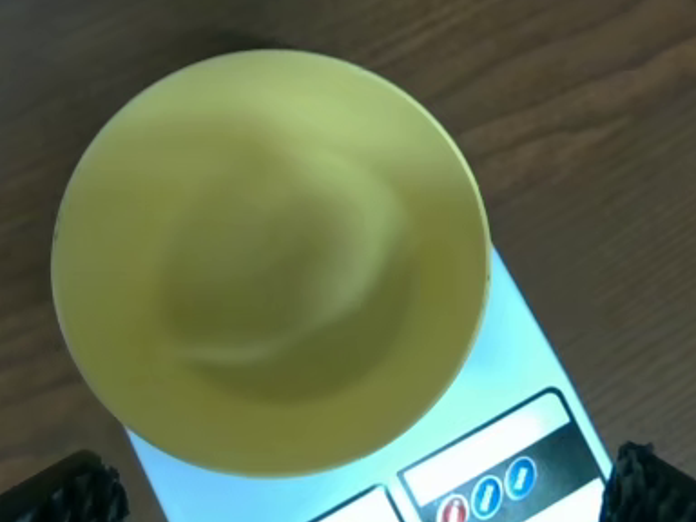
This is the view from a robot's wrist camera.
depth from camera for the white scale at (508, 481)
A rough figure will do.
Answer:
21 cm.
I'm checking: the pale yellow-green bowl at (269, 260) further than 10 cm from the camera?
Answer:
Yes.
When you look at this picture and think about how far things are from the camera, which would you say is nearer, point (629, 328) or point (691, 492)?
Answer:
Point (691, 492).
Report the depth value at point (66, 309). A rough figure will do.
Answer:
16 cm.
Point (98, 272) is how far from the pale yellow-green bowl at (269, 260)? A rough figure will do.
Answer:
5 cm.
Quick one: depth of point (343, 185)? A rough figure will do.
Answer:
20 cm.
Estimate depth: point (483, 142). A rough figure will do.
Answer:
26 cm.
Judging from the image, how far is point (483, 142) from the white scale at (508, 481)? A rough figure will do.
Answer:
14 cm.
